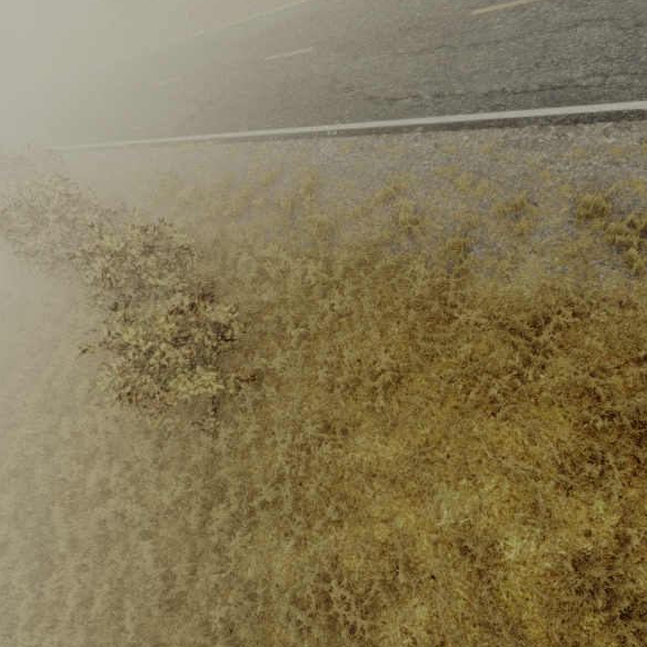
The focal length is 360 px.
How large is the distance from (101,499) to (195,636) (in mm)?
3789

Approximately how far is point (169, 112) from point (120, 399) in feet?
46.5

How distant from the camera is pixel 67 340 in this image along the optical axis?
11.0 meters

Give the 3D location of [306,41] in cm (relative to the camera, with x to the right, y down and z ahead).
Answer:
(-61, -995, 1224)

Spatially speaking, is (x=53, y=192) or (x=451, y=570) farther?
(x=53, y=192)

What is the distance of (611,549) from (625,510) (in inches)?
20.0

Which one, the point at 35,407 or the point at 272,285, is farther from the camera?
the point at 35,407

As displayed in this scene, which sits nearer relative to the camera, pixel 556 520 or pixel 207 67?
pixel 556 520

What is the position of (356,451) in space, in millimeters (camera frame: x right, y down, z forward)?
(570, 2230, 6283)

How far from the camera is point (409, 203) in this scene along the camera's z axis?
7.39 meters

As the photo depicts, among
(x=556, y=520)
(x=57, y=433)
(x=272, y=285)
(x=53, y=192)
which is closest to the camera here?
(x=556, y=520)

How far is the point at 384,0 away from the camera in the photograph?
11.3m

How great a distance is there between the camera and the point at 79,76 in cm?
2379

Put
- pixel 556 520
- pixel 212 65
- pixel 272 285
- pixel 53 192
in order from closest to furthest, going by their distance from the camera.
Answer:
pixel 556 520
pixel 272 285
pixel 53 192
pixel 212 65

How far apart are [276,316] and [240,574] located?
4.89m

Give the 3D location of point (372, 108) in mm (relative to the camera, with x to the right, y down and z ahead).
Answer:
(1323, -5775, 9383)

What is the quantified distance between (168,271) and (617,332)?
838 cm

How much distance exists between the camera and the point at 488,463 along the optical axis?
5.47m

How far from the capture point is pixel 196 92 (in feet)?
47.1

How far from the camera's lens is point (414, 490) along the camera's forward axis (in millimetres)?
5454

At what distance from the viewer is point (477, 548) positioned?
15.2 feet
